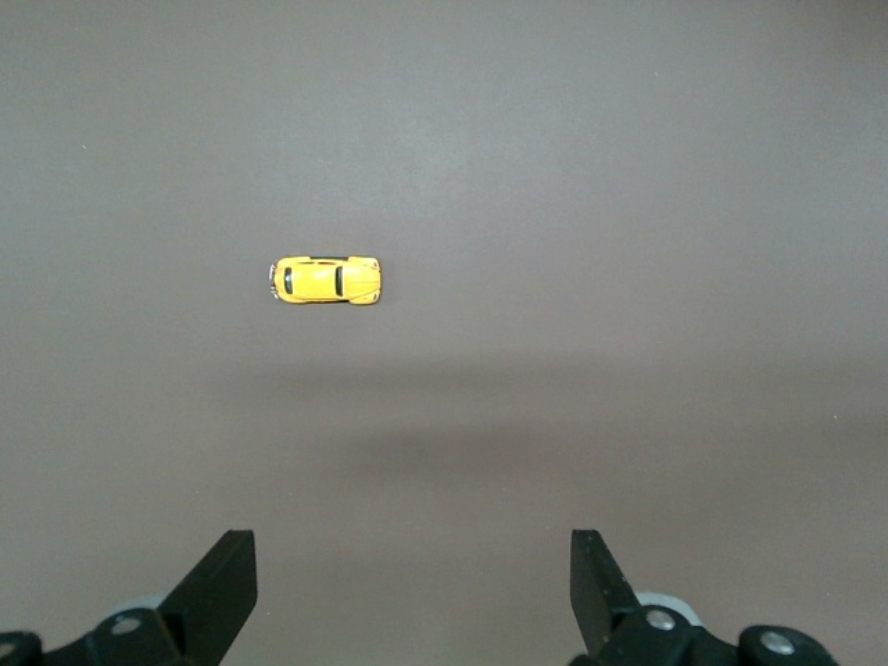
Own-frame vertical fingertip shift toward the yellow beetle car at (300, 280):
Up
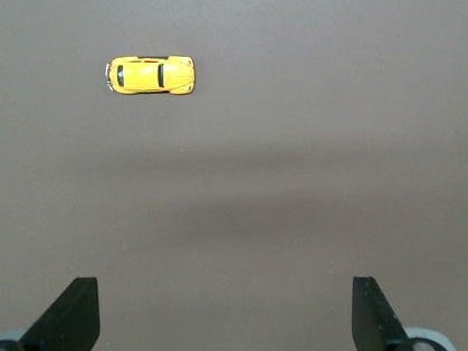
Own-frame vertical fingertip shift toward the yellow beetle car at (172, 73):
Up
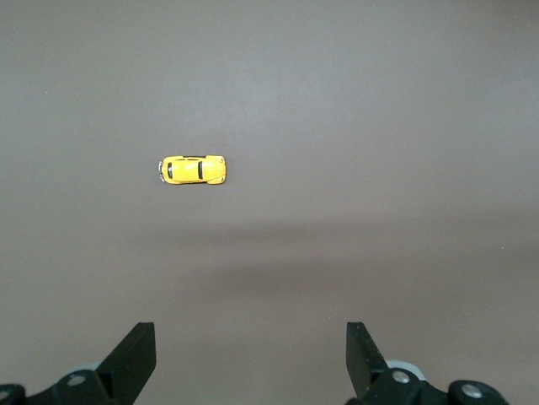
Own-frame vertical fingertip shift toward the yellow beetle car at (177, 169):
Up
